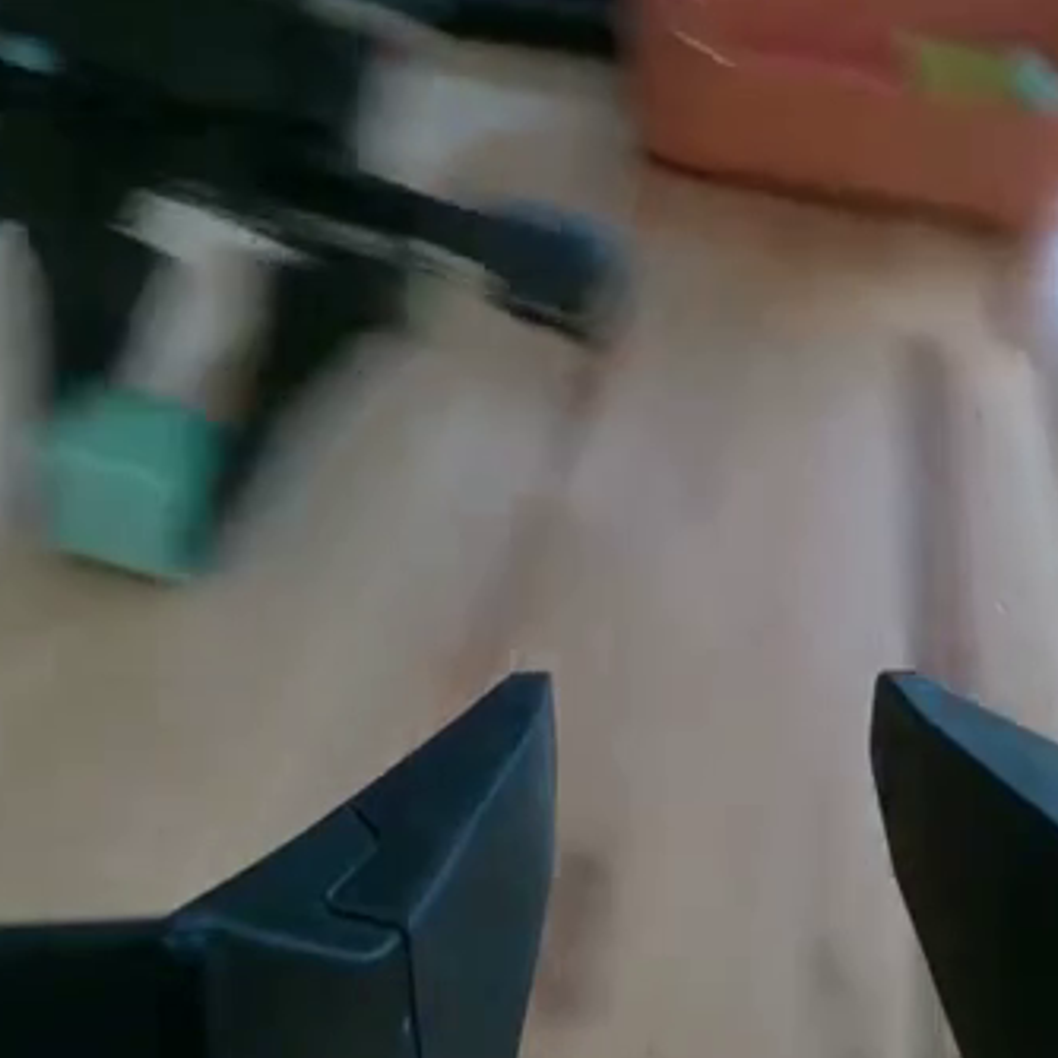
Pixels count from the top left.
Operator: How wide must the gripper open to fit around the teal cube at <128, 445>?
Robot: About 3.6 centimeters
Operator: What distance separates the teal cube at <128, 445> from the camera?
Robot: About 22.5 centimeters
